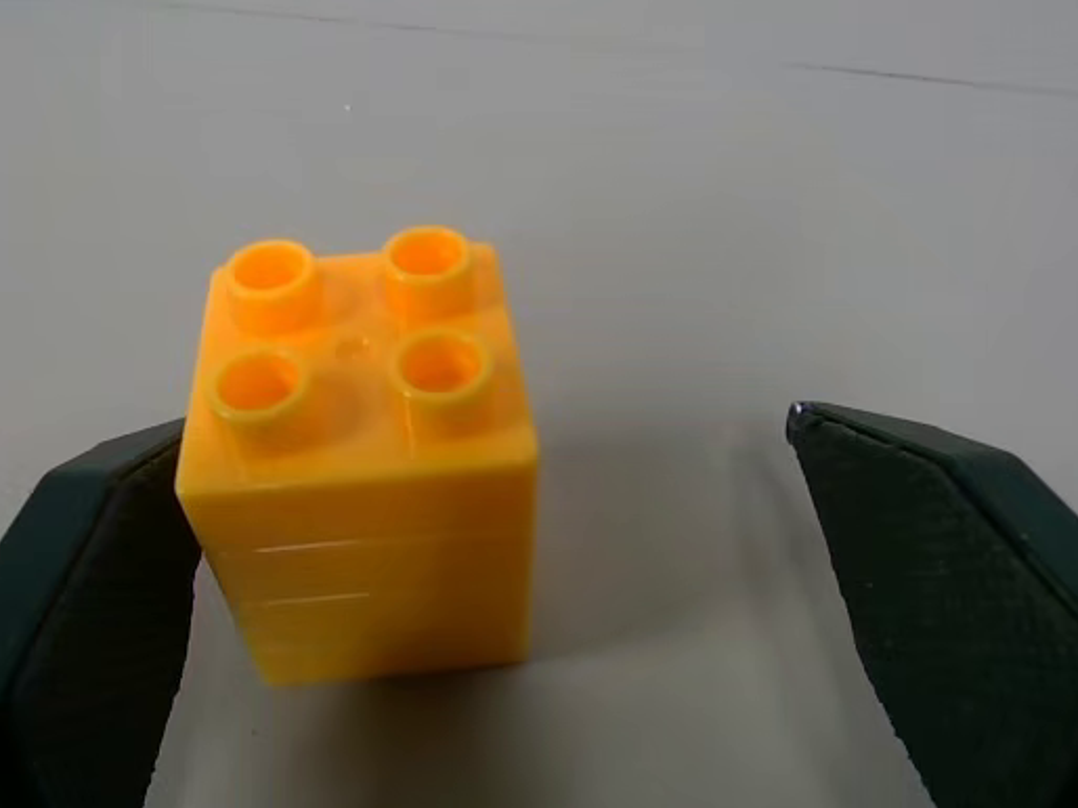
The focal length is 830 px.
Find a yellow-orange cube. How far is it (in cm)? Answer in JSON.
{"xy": [359, 452], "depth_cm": 7.1}
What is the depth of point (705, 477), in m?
0.109
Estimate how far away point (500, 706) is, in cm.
9.2
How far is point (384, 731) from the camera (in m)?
0.090
